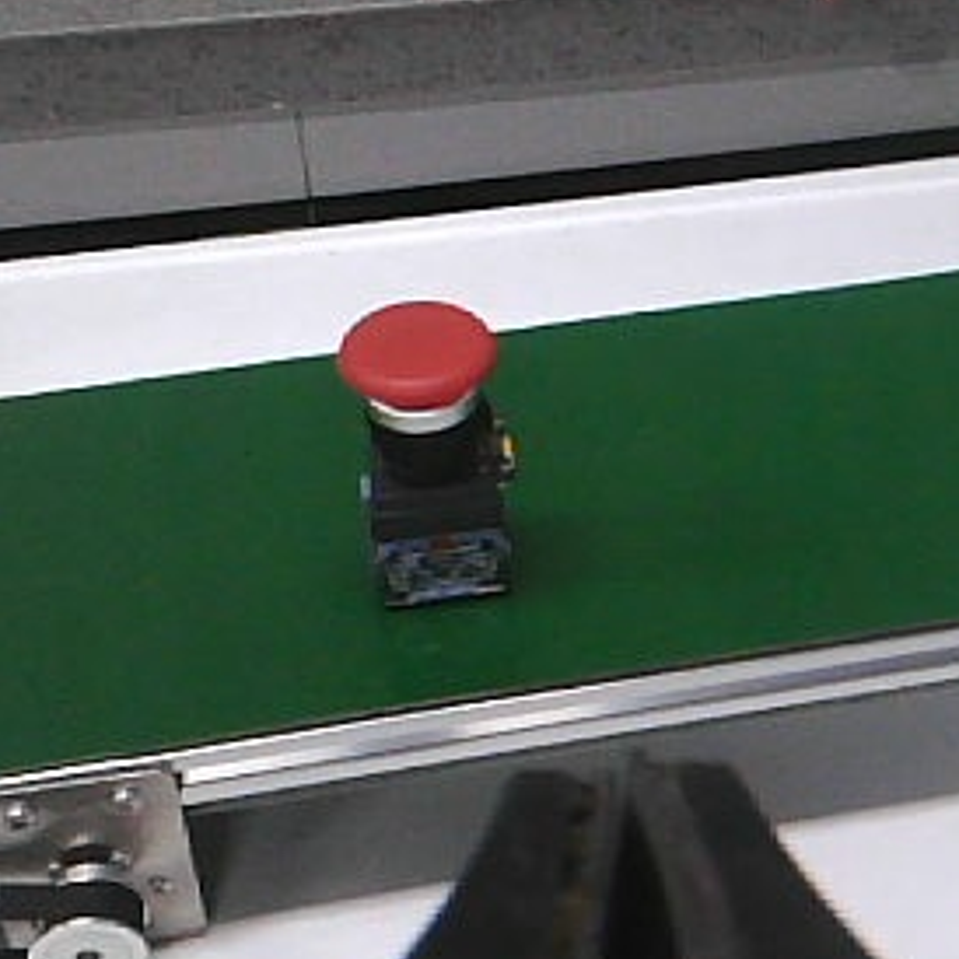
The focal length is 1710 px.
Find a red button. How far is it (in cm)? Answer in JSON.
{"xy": [411, 355], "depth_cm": 41.1}
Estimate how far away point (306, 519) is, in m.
0.47
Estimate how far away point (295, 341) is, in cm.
64.6
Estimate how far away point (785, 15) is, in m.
0.68
